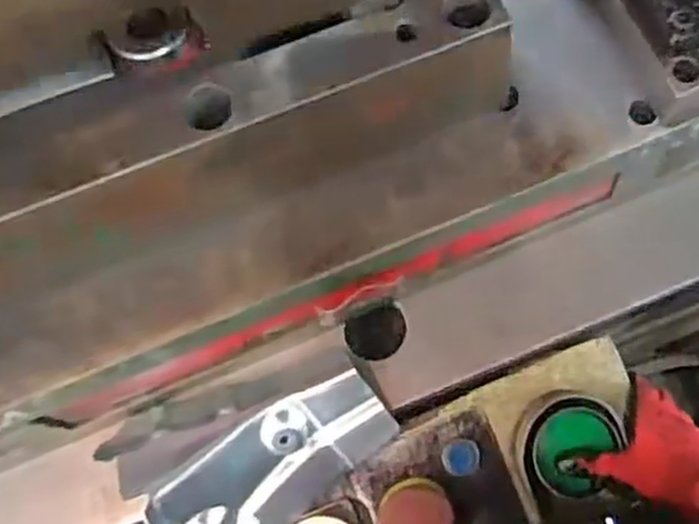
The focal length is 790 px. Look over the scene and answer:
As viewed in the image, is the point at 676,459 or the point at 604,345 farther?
the point at 604,345

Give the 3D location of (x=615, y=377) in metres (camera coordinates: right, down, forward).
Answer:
(0.219, 0.094, 0.624)

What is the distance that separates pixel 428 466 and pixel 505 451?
6.3 centimetres

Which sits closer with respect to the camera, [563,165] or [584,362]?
[563,165]

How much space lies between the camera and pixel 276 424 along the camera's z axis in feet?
2.045

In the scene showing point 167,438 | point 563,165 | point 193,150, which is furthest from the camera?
point 167,438

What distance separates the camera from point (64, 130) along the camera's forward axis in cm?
46.8

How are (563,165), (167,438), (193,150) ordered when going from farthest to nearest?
1. (167,438)
2. (563,165)
3. (193,150)

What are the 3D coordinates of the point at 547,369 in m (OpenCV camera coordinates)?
(0.162, 0.086, 0.626)

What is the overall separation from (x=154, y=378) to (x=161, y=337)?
0.103 metres

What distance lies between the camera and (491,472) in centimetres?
62.7

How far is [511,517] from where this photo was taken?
0.619 metres

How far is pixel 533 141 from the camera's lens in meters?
0.533

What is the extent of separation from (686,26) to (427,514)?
0.396m

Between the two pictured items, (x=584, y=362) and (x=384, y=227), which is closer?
(x=384, y=227)

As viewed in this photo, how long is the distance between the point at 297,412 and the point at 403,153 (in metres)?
0.229

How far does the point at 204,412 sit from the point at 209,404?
1.1 centimetres

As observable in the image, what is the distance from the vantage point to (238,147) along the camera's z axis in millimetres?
469

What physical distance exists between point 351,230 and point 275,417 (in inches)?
6.85

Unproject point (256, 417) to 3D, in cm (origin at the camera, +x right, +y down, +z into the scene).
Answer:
(-6.4, 11.3, 61.3)

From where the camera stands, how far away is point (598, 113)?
51.5 centimetres

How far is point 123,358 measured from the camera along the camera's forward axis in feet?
1.776

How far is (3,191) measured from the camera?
0.464 metres
